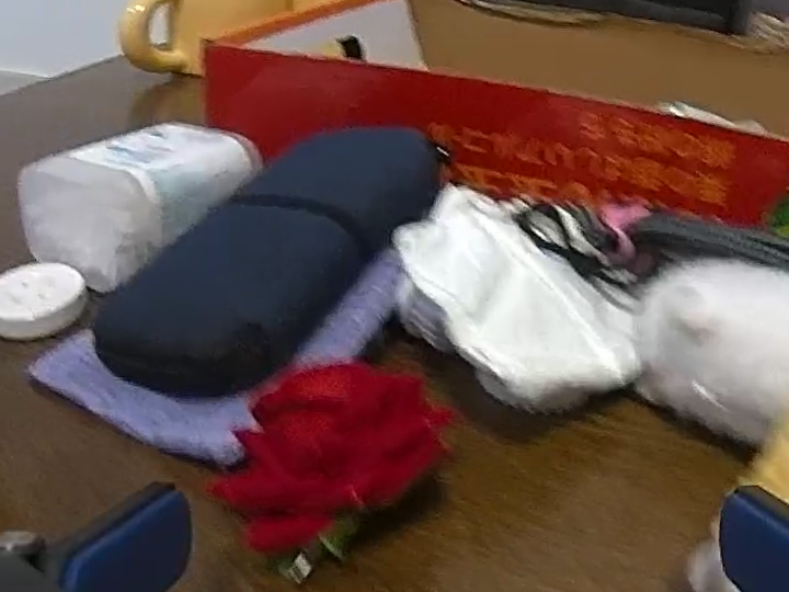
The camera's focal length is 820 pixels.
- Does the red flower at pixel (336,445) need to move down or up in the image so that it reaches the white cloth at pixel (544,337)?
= up
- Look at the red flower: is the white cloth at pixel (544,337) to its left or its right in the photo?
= right
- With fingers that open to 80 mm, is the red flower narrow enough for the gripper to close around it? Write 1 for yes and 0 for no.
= 1
